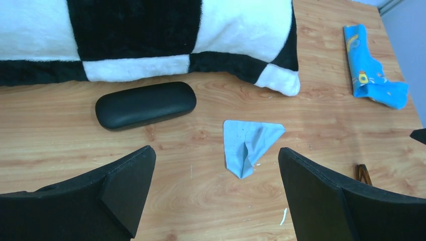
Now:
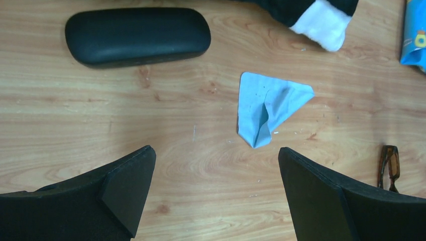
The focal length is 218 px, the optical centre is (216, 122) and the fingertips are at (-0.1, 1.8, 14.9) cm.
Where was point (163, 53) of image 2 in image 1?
[162, 115]
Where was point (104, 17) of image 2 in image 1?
[121, 95]
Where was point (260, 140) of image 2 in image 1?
[245, 172]
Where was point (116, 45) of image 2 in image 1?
[129, 113]
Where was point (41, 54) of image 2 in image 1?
[78, 125]
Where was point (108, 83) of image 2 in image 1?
[124, 141]
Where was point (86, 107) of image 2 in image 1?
[109, 160]
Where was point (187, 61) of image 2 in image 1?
[181, 118]
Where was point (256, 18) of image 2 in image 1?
[230, 80]
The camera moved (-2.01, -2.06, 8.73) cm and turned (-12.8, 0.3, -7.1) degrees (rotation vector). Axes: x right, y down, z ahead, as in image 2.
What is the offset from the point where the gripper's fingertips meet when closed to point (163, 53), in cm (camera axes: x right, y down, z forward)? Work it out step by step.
In image 1: (162, 115)
Lens distortion: small
Without the rotation = (162, 115) rotated by (12.8, -0.3, 7.1) degrees = (163, 58)
Parallax in y = 58 - 53 = 5 px, too small to triangulate
Depth by eye ≈ 25.1 cm
Right of the camera = (x - centre x) · depth / focal length = (163 - 216) · 25.1 / 218 = -6.1 cm
Down from the camera = (y - centre y) · depth / focal length = (53 - 122) · 25.1 / 218 = -7.9 cm
Offset = (right, down, depth) - fingertips = (-6.1, -7.9, 25.1) - (-0.1, 1.8, 14.9) = (-6.0, -9.7, 10.2) cm
If I closed now, would that point be between the fingertips? no
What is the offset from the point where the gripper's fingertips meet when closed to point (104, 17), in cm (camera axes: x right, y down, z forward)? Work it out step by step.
In image 1: (121, 95)
Lens distortion: small
Without the rotation = (121, 95) rotated by (12.8, -0.3, 7.1) degrees = (121, 31)
Parallax in x = 121 - 104 = 17 px
Pixels from centre = 121 - 216 = -95 px
Depth = (focal length · move right - pixels from centre · move ahead) / parallax = (218 · (-2.01) - (-95) · 8.73) / 17 = (-438.18 - (-829.35)) / 17 = 391.17 / 17 = 23.0 cm
Right of the camera ≈ -12.0 cm
Down from the camera ≈ -11.3 cm
Offset = (right, down, depth) - fingertips = (-12.0, -11.3, 23.0) - (-0.1, 1.8, 14.9) = (-11.9, -13.1, 8.1) cm
If I closed now, would that point be between the fingertips? no
